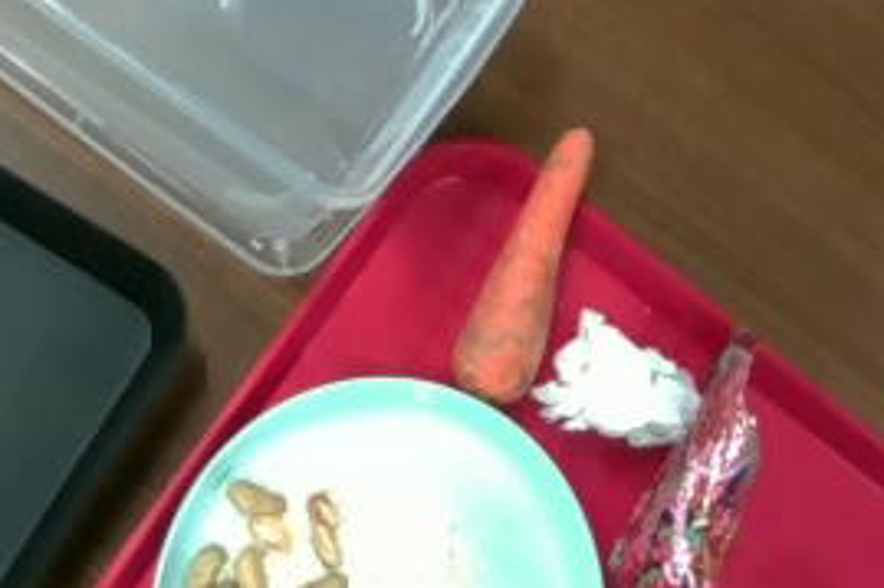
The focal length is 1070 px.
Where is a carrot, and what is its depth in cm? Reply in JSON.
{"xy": [497, 356], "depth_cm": 45.0}
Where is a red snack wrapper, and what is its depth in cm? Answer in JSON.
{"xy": [688, 514], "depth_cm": 48.2}
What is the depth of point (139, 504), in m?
0.417
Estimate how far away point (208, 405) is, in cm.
43.8
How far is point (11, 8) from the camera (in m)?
0.399
